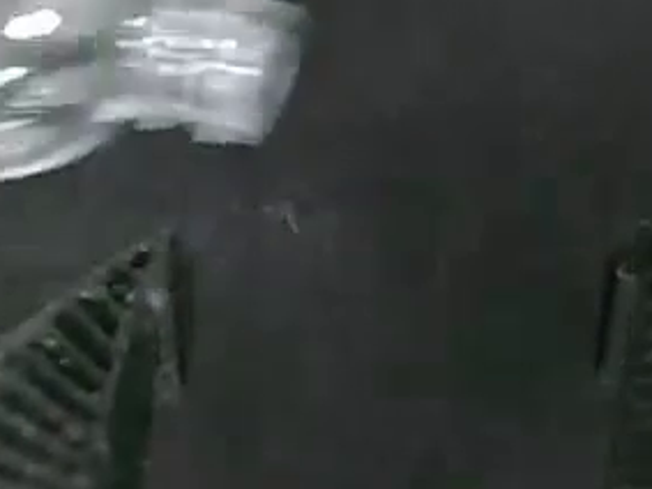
- Who is nearer to the camera, the surface at (641, 33) or the surface at (335, 480)?
- the surface at (641, 33)
- Give me the range from the camera to the surface at (150, 222). Round it.
- 0.16 m
- Could you estimate how far the surface at (328, 381) is from the camera? Round it.
- 0.17 m
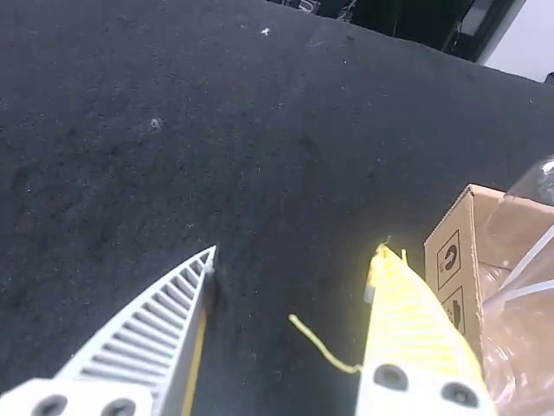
- Who is nearer to the camera, the surface at (61, 171) or the surface at (44, 280)?
- the surface at (44, 280)
- Give me the range from the camera to the surface at (239, 226). Round it.
- 0.23 m
- Could you estimate how far the surface at (14, 359) is from the camera? Round it.
- 0.17 m
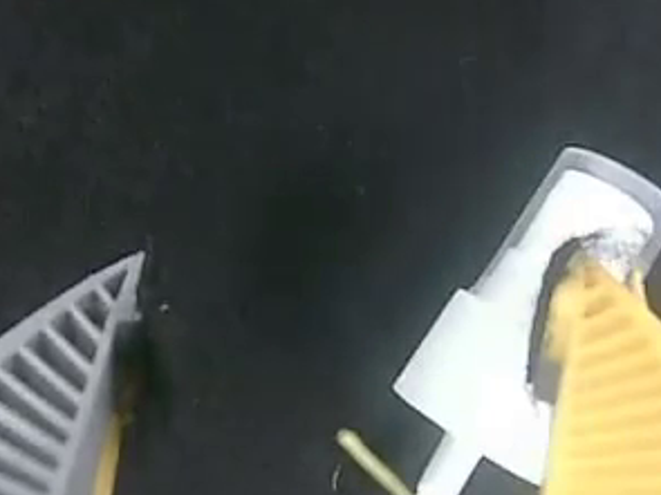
- Give me the range from the camera to the surface at (462, 182). Round it.
- 0.15 m
- Could you estimate how far the surface at (312, 81) is from the camera? Round it.
- 0.15 m
